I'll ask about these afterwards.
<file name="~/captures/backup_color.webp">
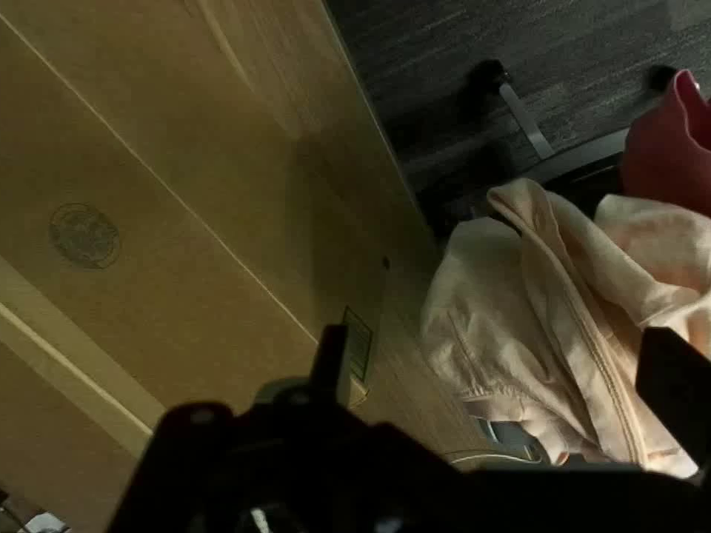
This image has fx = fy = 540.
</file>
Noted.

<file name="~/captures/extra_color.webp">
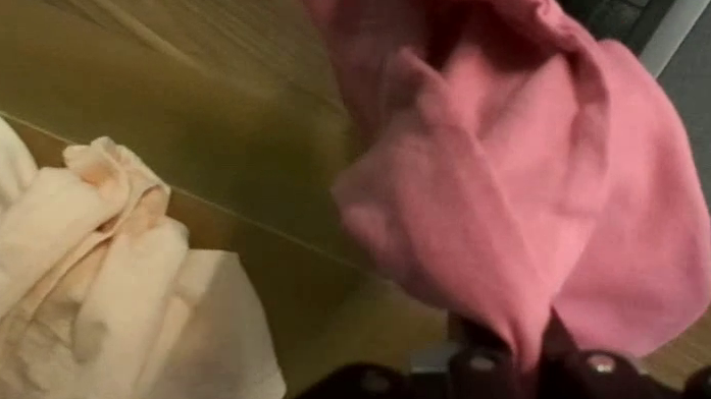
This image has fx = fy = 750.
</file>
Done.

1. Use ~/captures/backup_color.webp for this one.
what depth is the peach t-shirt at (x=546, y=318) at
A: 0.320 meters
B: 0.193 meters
A
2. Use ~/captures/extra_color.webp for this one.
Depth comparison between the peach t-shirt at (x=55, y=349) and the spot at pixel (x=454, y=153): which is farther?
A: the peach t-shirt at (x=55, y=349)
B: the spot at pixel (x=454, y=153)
A
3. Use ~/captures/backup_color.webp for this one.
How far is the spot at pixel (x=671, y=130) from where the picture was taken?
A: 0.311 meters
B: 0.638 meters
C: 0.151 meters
A
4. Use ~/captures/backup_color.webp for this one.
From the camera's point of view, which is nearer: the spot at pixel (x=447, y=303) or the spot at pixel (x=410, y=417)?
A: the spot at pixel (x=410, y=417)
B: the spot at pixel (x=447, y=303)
B
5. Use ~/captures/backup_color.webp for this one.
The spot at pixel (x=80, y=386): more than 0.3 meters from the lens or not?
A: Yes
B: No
A
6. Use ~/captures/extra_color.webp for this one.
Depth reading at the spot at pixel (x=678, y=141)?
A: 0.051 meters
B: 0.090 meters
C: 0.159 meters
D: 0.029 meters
C
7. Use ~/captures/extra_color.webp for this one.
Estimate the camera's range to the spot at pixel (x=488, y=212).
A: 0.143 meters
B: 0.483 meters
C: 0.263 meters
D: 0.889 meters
A
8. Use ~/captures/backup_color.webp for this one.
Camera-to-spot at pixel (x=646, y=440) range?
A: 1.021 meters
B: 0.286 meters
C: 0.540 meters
B
